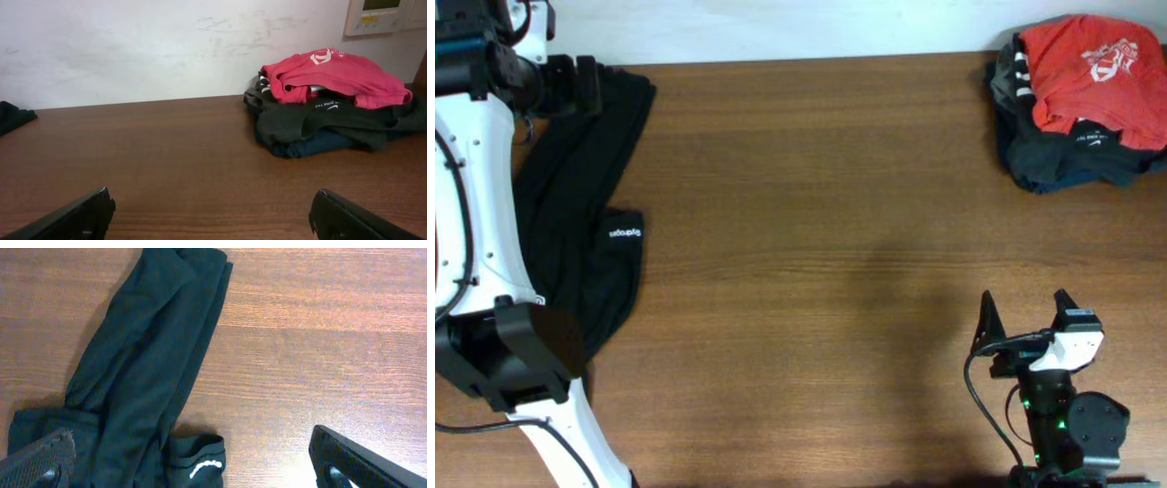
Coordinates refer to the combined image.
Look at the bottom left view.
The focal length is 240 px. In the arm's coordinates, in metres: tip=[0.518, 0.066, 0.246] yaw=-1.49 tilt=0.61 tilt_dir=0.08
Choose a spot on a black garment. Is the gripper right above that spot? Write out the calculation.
Black garment: pixel (156, 346)
Spot straight below the gripper: (193, 404)
Offset right in the image ≈ -0.050 m
Offset up in the image ≈ 0.077 m
Image right, in the arm's axes = (cos(yaw), sin(yaw)) = (cos(-1.49), sin(-1.49)) = (0.081, -0.997)
Image up, in the arm's axes = (-sin(yaw), cos(yaw)) = (0.997, 0.081)
Move = offset right × image right + offset up × image up = -0.050 × (0.081, -0.997) + 0.077 × (0.997, 0.081) = (0.073, 0.056) m
Target = tip + move = (0.518, 0.066) + (0.073, 0.056) = (0.591, 0.122) m
Length of the move = √(0.073² + 0.056²) = 0.092 m
Lined up (within 0.02 m)? 0.092 ≥ 0.02, so no
